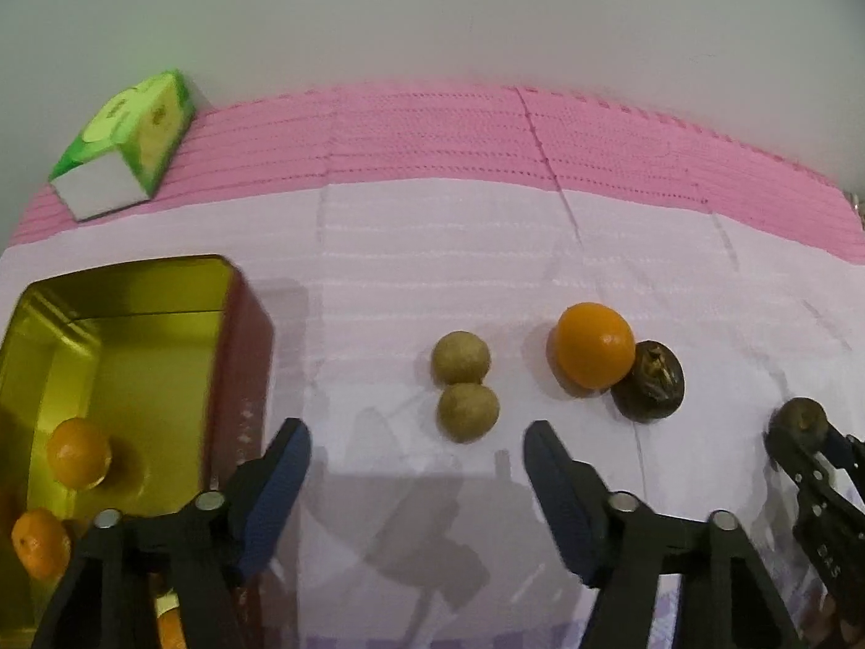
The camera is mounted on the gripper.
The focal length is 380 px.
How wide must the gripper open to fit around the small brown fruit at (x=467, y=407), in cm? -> 2.4 cm
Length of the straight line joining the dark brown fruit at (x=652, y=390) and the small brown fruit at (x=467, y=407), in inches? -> 3.4 in
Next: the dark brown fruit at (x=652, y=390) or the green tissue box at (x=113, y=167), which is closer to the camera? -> the dark brown fruit
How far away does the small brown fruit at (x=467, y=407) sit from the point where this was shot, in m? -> 0.143 m
